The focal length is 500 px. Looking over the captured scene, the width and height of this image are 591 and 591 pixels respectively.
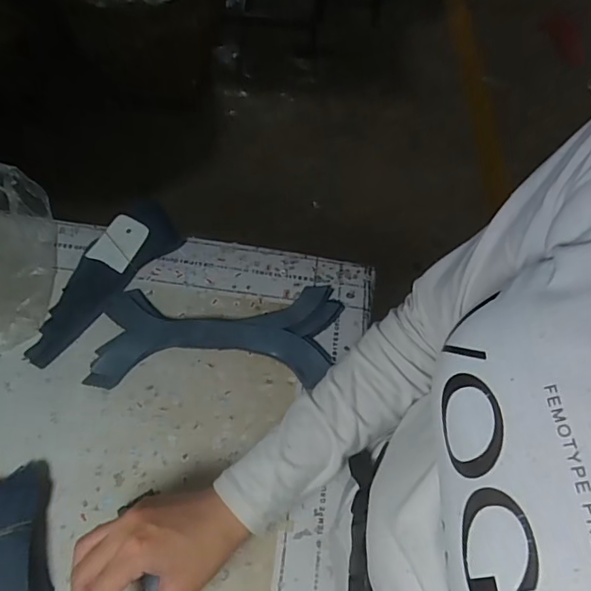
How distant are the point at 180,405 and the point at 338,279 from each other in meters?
0.23

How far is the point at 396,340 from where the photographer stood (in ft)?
1.31

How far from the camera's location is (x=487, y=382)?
21.5 centimetres

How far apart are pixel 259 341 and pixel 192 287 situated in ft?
0.36

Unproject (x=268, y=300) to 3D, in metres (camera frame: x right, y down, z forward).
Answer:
(-0.032, 0.006, 0.576)

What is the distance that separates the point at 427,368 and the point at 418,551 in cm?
14.9

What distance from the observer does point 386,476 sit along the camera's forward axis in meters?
0.34

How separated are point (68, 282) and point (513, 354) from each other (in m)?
0.49

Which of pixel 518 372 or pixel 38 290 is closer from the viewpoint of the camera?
pixel 518 372

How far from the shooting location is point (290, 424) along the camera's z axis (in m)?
0.39

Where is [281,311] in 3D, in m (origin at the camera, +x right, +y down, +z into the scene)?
(-0.016, 0.018, 0.569)

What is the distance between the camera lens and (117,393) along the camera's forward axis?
0.51 m

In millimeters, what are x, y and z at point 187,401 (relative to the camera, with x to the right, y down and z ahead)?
(-111, 108, 508)

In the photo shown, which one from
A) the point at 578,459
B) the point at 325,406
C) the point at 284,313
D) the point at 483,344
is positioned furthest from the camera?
the point at 284,313

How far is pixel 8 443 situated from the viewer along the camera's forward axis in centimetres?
47.7

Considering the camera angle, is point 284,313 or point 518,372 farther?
point 284,313

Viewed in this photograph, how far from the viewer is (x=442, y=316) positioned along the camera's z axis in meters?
0.36

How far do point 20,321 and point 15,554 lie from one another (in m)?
0.23

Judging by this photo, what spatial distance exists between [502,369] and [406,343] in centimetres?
18.6

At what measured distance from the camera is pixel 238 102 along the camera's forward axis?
2106mm

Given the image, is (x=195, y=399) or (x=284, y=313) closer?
(x=195, y=399)

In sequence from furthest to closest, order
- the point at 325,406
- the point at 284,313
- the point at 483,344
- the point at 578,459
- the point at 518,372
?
the point at 284,313
the point at 325,406
the point at 483,344
the point at 518,372
the point at 578,459

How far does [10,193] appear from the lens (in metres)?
0.59
